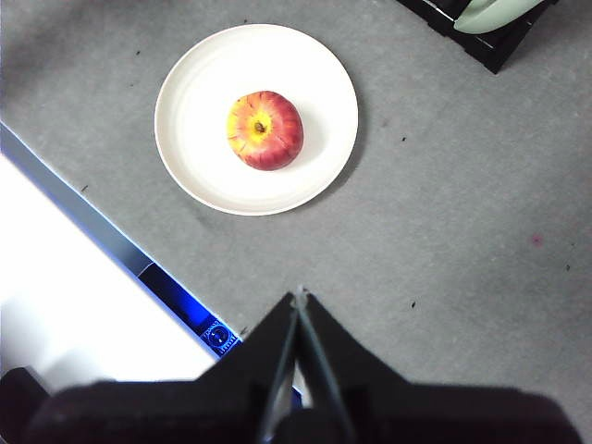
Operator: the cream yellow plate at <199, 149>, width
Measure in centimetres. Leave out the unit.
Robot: 20.1
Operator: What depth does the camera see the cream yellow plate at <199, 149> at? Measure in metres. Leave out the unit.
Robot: 0.423
